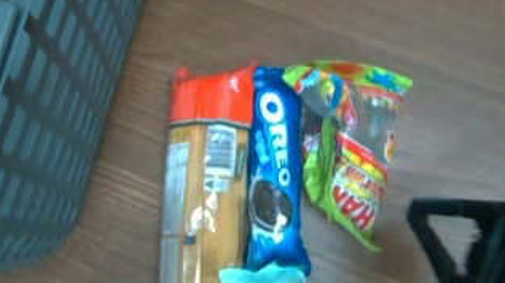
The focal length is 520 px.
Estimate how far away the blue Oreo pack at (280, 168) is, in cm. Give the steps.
Actual size ≈ 16.7 cm
Edge pixels: (278, 263), (283, 79)
Size in pixels = √((283 − 278)² + (263 − 79)²) = 184 px
Distance from the camera = focal length × actual size / size in pixels = 520 × 16.7 / 184 = 47.2 cm
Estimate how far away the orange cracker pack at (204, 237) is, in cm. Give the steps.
Actual size ≈ 7.1 cm
Edge pixels: (162, 237), (245, 238)
Size in pixels = √((245 − 162)² + (238 − 237)²) = 83 px
Distance from the camera = focal length × actual size / size in pixels = 520 × 7.1 / 83 = 44.5 cm
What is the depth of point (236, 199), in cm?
45.7
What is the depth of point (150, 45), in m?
0.527
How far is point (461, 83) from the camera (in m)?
0.515
